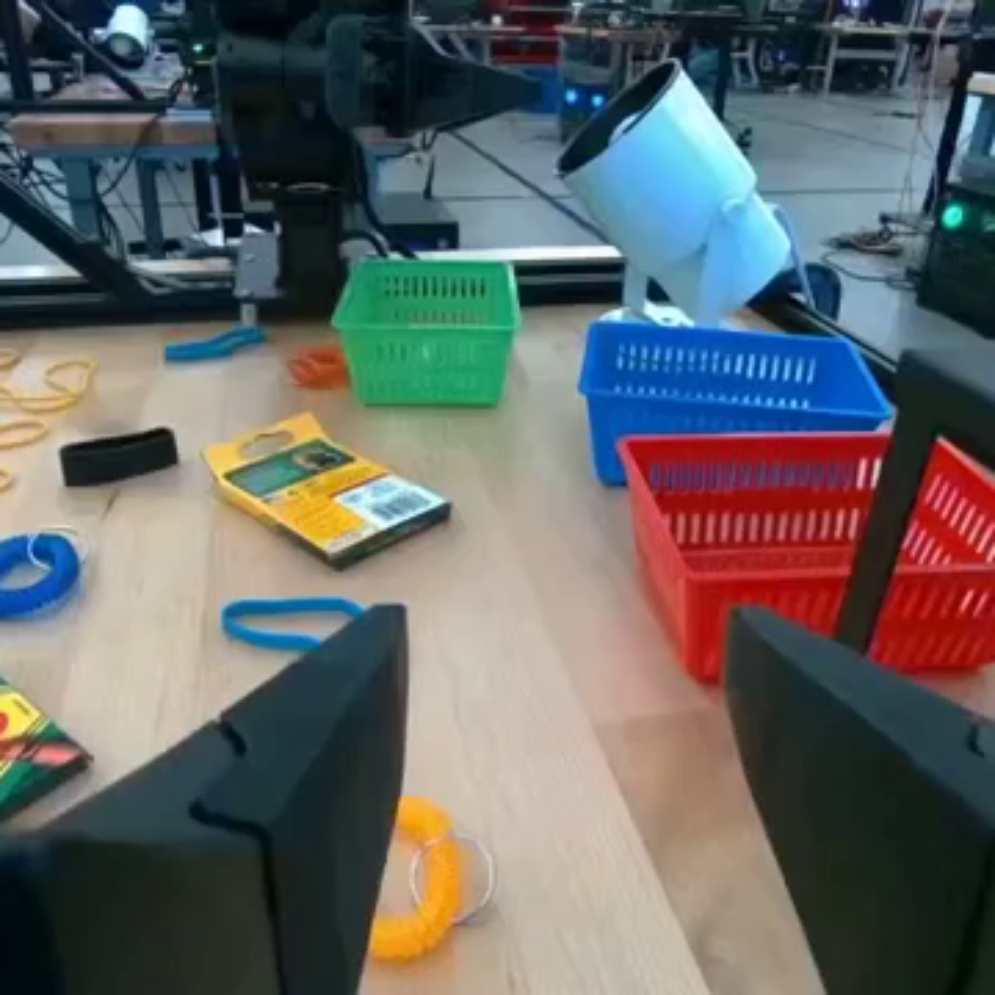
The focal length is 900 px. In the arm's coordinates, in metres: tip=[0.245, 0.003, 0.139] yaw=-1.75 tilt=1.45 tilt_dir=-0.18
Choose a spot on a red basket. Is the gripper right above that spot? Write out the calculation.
Red basket: at (753, 501)
Going straight down, the gripper lands: below the image
Offset right in the image ≈ 0.110 m
Offset up in the image ≈ 0.278 m
Image right, in the arm's axes = (cos(yaw), sin(yaw)) = (cos(-1.75), sin(-1.75)) = (-0.178, -0.984)
Image up, in the arm's axes = (-sin(yaw), cos(yaw)) = (0.984, -0.178)
Move = offset right × image right + offset up × image up = 0.110 × (-0.178, -0.984) + 0.278 × (0.984, -0.178) = (0.254, -0.158) m
Target = tip + move = (0.245, 0.003) + (0.254, -0.158) = (0.499, -0.155) m
Length of the move = √(0.254² + (-0.158)²) = 0.299 m
Lined up (within 0.02 m)? 0.299 ≥ 0.02, so no
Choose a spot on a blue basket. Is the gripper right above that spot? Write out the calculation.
Blue basket: at (659, 371)
Going straight down, the gripper lands: below the image
Offset right in the image ≈ 0.089 m
Offset up in the image ≈ 0.424 m
Image right, in the arm's axes = (cos(yaw), sin(yaw)) = (cos(-1.75), sin(-1.75)) = (-0.178, -0.984)
Image up, in the arm's axes = (-sin(yaw), cos(yaw)) = (0.984, -0.178)
Move = offset right × image right + offset up × image up = 0.089 × (-0.178, -0.984) + 0.424 × (0.984, -0.178) = (0.401, -0.163) m
Target = tip + move = (0.245, 0.003) + (0.401, -0.163) = (0.646, -0.160) m
Length of the move = √(0.401² + (-0.163)²) = 0.433 m
Lined up (within 0.02 m)? 0.433 ≥ 0.02, so no
